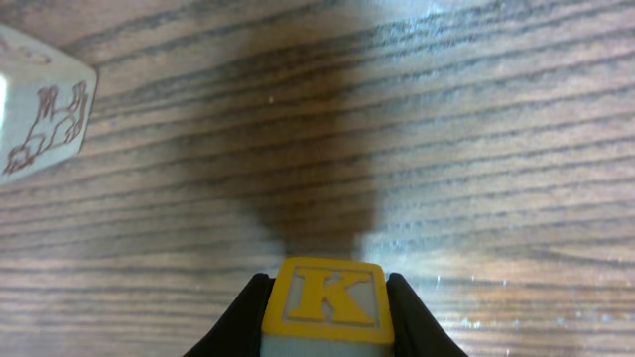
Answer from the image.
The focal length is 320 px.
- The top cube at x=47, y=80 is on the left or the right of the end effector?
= left
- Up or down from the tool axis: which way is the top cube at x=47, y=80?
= up
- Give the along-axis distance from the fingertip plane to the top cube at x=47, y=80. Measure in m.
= 0.009
